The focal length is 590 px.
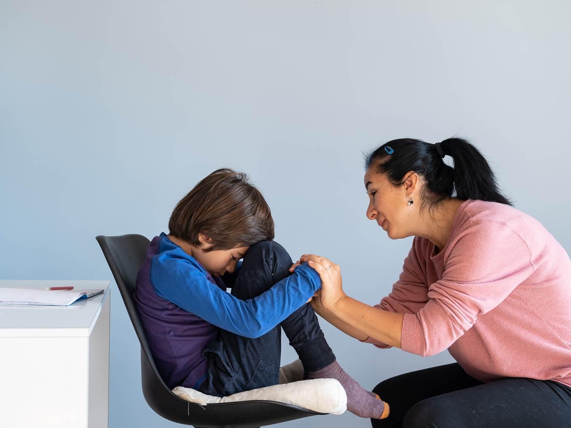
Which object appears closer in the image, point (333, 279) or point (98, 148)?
point (333, 279)

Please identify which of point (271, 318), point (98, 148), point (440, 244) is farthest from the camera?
point (98, 148)

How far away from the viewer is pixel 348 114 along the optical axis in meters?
2.56

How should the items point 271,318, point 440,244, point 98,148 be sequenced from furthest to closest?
point 98,148, point 440,244, point 271,318

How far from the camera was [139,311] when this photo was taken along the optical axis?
4.53ft

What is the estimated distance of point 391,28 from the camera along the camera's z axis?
8.46 feet

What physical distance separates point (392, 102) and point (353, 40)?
31cm

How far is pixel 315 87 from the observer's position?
2.53 meters

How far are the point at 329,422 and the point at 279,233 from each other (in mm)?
846

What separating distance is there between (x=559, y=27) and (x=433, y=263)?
1624 millimetres

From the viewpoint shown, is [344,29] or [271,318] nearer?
[271,318]

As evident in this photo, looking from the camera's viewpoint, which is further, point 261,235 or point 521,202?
point 521,202

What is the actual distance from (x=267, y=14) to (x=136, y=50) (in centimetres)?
57

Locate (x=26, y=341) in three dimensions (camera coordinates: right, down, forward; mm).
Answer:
(-457, 225, 1041)

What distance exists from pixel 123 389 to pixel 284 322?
125cm

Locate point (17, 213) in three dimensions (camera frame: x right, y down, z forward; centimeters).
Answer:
(-106, 0, 234)

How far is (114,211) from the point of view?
240cm

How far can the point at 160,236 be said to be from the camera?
146 cm

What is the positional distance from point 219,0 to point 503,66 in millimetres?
1275

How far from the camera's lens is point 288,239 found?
8.31ft

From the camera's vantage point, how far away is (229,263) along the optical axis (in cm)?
153

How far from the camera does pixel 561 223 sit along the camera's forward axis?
2.70m

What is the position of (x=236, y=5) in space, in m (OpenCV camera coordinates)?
(-0.20, -0.87, 2.47)
